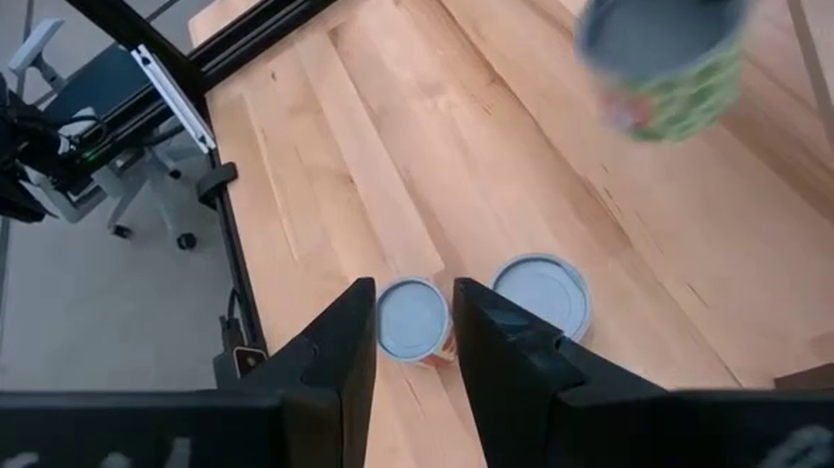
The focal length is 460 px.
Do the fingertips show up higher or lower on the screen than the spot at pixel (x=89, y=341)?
higher
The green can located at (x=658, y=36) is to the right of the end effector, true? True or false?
true
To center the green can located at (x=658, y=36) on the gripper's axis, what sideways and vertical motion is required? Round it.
right: 11 cm; up: 6 cm
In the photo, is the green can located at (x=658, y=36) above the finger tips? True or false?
true
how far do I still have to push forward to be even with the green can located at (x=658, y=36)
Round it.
12 cm
